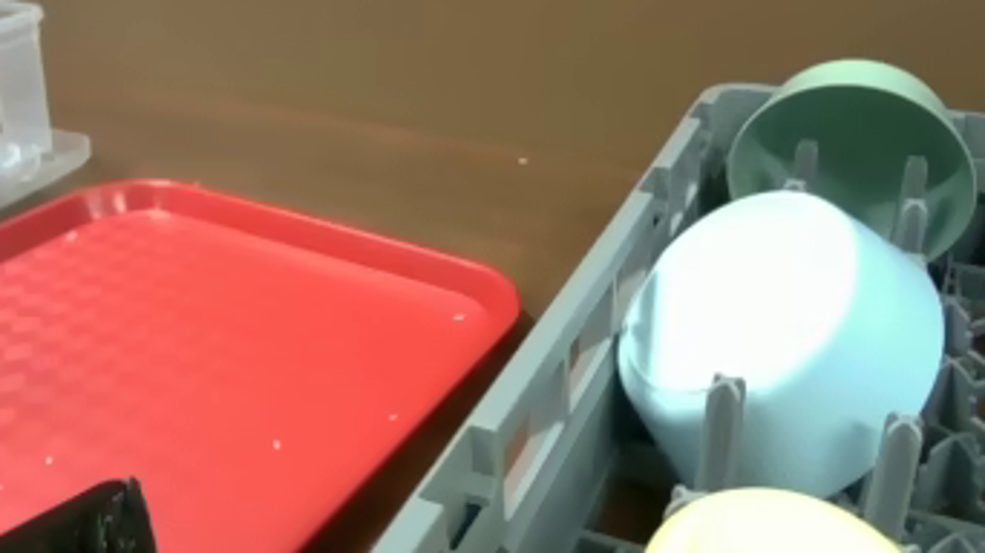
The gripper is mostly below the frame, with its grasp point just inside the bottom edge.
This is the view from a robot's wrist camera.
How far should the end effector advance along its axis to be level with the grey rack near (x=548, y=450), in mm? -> 164 millimetres more.
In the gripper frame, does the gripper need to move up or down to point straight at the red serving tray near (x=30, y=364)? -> It's down.
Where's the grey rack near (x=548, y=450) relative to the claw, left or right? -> It's left for the grey rack near (x=548, y=450).
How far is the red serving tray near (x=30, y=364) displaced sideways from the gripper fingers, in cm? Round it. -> 26 centimetres left, more or less.
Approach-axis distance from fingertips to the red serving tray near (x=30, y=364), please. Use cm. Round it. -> Approximately 28 centimetres.
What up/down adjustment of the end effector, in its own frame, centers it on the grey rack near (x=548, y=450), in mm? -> You'd move 128 millimetres down.
